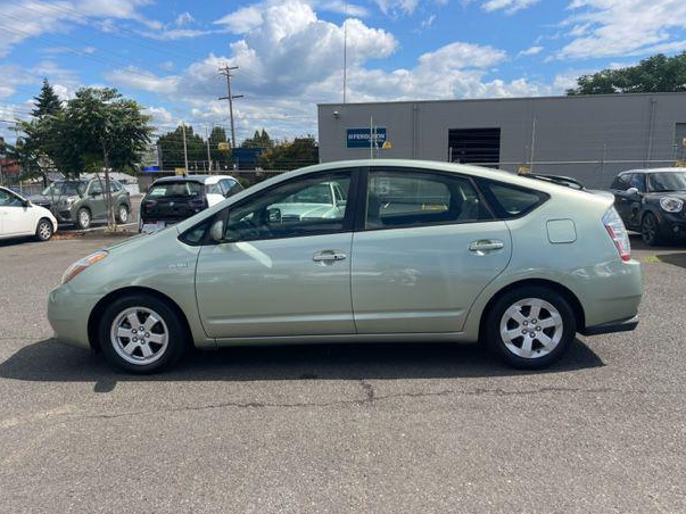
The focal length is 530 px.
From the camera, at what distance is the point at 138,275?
163 inches

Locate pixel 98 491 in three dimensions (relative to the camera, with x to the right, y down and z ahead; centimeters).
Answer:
(-128, 123, 279)

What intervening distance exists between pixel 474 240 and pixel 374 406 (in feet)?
4.77

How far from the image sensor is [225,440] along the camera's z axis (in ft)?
10.8

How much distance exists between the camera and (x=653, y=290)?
22.4 ft

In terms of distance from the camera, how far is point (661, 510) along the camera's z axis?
2.52 meters

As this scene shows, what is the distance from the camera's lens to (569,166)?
29457mm

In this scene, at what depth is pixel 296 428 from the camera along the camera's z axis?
3415 mm

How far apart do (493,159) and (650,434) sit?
29.6m

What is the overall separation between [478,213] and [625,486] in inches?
84.2

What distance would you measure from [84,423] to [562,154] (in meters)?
30.8

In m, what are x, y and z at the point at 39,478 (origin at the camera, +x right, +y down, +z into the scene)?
(-1.67, 1.22, 2.93)

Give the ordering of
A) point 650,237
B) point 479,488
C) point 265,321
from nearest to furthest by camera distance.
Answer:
point 479,488, point 265,321, point 650,237

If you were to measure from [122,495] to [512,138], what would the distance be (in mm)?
30535

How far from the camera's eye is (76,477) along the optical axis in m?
2.93

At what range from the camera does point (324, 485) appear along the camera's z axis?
2.80 meters

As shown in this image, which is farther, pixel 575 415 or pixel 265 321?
pixel 265 321

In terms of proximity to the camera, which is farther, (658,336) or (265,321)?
(658,336)

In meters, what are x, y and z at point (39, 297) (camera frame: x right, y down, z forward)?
(-4.16, 0.55, 7.29)

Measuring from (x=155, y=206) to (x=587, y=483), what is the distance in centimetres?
1012

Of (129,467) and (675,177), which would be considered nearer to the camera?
(129,467)

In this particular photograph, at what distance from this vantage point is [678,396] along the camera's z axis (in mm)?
3720

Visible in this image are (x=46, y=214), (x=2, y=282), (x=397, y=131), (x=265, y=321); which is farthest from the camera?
(x=397, y=131)
